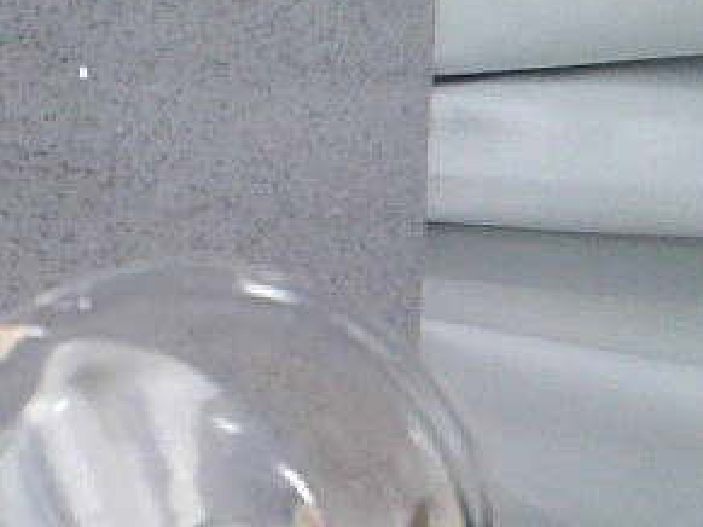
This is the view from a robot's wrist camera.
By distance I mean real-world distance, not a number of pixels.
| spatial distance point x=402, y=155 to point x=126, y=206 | 18.6 cm. |
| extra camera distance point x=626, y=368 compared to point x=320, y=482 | 42.0 cm. |
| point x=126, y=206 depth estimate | 40.6 cm. |
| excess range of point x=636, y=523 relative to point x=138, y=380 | 44.6 cm. |
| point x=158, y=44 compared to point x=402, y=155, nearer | Point x=158, y=44. |
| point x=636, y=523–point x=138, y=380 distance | 48.1 cm. |
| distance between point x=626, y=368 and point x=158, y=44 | 25.7 cm. |
